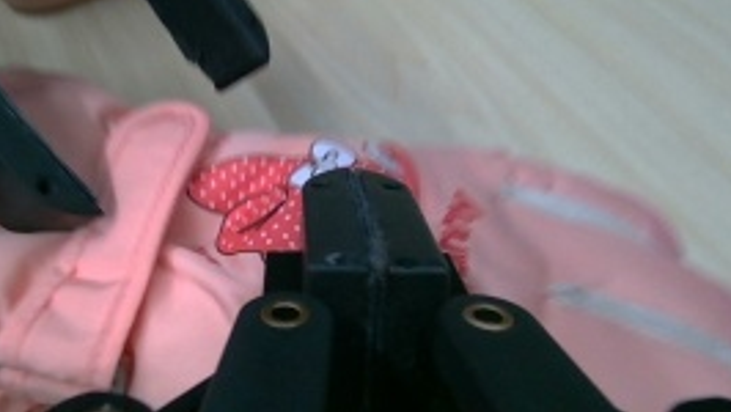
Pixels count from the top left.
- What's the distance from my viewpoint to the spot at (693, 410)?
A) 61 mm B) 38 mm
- A
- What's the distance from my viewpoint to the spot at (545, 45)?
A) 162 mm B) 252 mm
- B
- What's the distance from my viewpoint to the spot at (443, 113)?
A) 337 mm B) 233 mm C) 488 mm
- B
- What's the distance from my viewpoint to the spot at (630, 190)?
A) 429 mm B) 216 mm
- B
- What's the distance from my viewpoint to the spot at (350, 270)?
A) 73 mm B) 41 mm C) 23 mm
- A
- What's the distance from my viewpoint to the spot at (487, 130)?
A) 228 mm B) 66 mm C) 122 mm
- A
